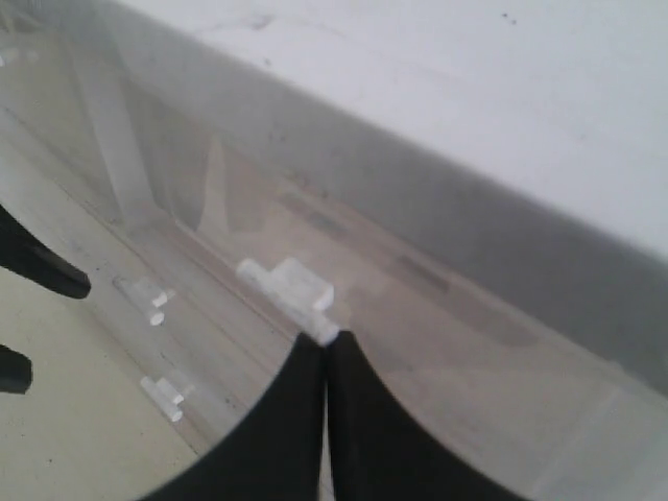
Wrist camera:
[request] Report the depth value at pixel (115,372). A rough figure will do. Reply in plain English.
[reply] It's about 31 centimeters away.
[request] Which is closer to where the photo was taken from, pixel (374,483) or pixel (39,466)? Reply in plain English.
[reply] Pretty sure it's pixel (374,483).
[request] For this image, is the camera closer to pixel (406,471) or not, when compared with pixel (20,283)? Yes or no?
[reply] Yes.
